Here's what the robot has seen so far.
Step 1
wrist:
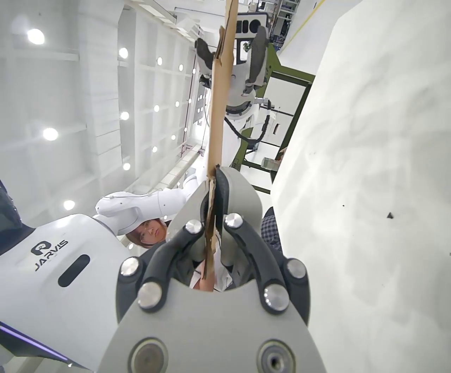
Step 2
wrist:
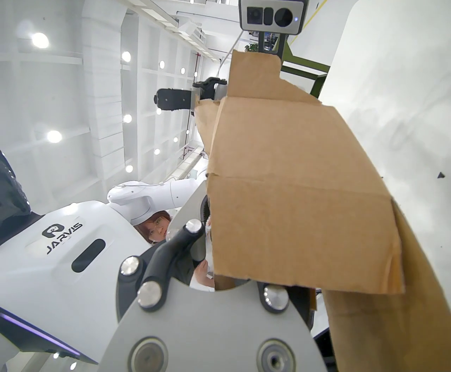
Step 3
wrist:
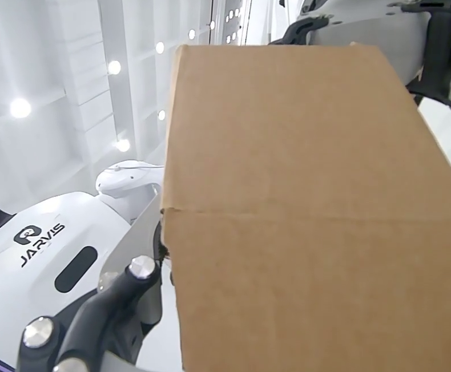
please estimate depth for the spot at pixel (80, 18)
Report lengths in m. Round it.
3.6
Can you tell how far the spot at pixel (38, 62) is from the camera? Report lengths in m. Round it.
3.5
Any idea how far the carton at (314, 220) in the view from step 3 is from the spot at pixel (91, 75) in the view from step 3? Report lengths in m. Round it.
4.7
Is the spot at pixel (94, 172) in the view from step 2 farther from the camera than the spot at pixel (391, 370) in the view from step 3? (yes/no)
Yes
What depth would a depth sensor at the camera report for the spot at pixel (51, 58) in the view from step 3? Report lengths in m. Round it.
3.6
